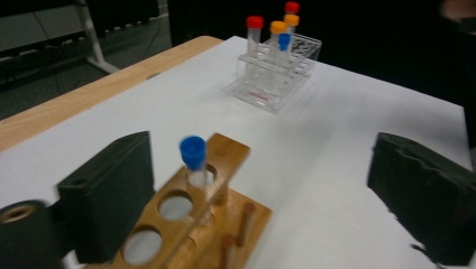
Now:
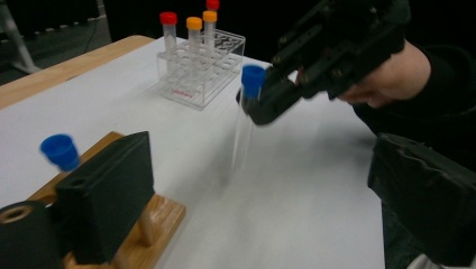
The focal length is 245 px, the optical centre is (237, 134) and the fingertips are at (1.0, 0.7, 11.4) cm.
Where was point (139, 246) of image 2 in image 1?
[233, 244]
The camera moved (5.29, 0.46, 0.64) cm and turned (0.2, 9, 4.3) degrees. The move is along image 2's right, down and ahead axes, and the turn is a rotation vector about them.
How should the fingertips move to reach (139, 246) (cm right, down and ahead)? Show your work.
In image 1: (233, 244)
Lens distortion: small
Without the rotation = (233, 244) rotated by (-0.2, -9, -4.3) degrees = (203, 248)
Shift in x = 203 - 139 = 64 px
Pixels from centre = 203 - 237 = -34 px
Depth = (focal length * move right - pixels from centre * move ahead) / shift = (245 * 5.29 - (-34) * 0.64) / 64 = (1296.05 - (-21.76)) / 64 = 1317.81 / 64 = 20.6 cm
Right of the camera = (x - centre x) * depth / focal length = (139 - 237) * 20.6 / 245 = -8.2 cm
Down from the camera = (y - centre y) * depth / focal length = (246 - 134) * 20.6 / 245 = 9.4 cm
From the fingertips = (right, down, depth) - fingertips = (-8.2, 9.4, 20.6) - (1.0, 0.7, 11.4) = (-9.2, 8.7, 9.2) cm
Is that point where the fingertips would close? no
